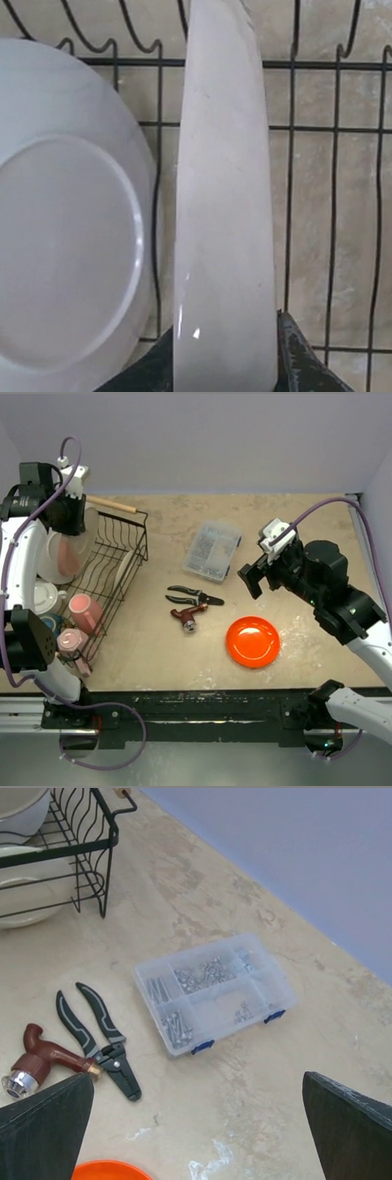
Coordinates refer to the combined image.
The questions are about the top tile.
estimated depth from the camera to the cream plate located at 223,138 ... 112 millimetres
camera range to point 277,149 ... 367 millimetres
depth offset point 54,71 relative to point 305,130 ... -76 millimetres
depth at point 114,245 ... 314 millimetres
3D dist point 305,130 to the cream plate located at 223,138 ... 259 millimetres
